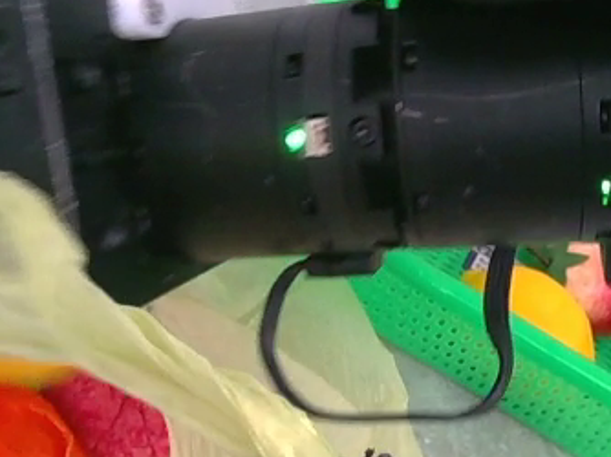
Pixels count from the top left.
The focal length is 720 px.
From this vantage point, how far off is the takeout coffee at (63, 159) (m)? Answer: Not found.
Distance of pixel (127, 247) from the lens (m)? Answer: 0.150 m.
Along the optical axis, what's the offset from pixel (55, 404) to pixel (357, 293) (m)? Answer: 0.088 m.
